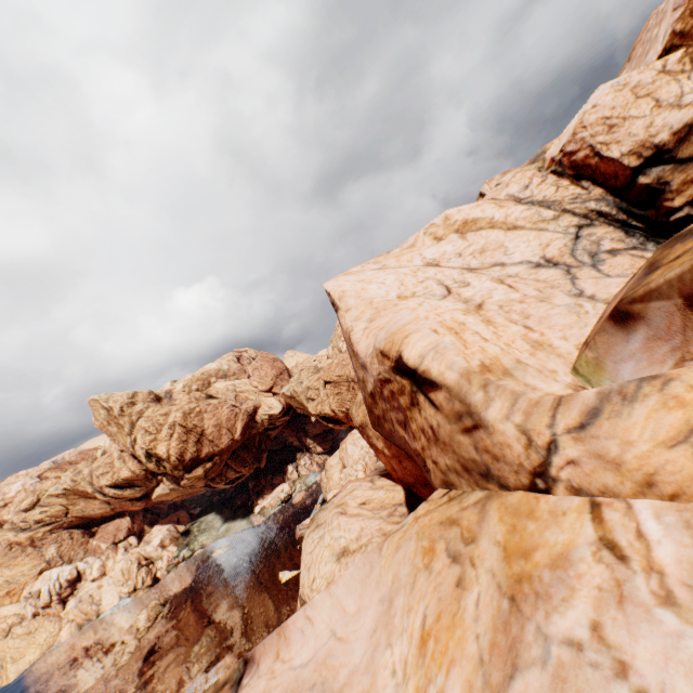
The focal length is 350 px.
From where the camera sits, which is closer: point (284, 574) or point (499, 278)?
point (499, 278)

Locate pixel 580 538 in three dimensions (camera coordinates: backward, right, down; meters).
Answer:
(-5.03, 3.40, 2.79)

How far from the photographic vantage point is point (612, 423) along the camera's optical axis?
5496mm

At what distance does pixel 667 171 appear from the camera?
43.9 ft

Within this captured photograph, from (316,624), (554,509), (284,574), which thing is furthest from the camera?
(284,574)

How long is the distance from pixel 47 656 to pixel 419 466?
10609 cm

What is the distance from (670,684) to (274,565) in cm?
6637

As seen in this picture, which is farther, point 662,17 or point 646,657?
point 662,17

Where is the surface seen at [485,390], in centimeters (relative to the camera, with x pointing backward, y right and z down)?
(-709, 285, 90)

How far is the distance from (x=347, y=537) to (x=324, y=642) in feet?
48.0

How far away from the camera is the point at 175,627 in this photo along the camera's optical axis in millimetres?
55250

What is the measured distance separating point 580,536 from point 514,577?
1.14m

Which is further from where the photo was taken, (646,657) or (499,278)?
(499,278)

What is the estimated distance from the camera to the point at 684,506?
453 cm

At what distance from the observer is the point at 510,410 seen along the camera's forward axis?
6.66 meters

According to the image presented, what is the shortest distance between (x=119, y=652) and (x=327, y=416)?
50.0m

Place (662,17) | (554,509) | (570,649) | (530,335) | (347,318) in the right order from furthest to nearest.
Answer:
(662,17) > (347,318) > (530,335) > (554,509) > (570,649)

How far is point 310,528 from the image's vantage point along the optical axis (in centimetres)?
2434

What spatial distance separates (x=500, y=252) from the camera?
15.1 metres

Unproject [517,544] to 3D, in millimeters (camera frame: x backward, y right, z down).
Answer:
(-5621, 2767, 3206)

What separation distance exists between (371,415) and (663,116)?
1593cm

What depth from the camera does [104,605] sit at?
78.8 meters

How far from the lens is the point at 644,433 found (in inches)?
203
